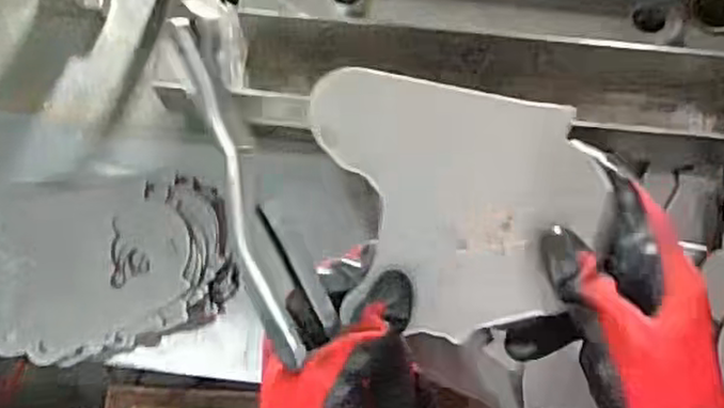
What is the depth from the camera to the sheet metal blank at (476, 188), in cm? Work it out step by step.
Opposite edges: (338, 165), (597, 165)
Real span parallel to the image plane ≈ 12.6 cm
Span in the image = 597 − 338 = 259 px
Focal length ≈ 740 px
Distance = focal length × real span / span in the image = 740 × 12.6 / 259 = 36.0 cm
